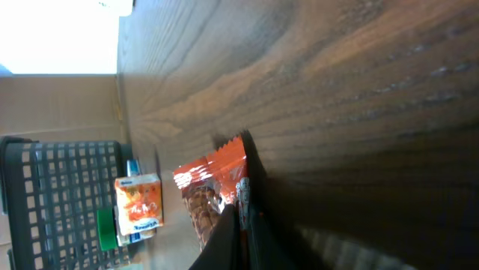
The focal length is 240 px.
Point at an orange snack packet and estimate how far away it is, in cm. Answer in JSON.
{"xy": [138, 188], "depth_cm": 29.3}
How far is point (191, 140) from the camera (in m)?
0.171
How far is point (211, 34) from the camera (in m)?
0.120
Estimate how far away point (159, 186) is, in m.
0.307
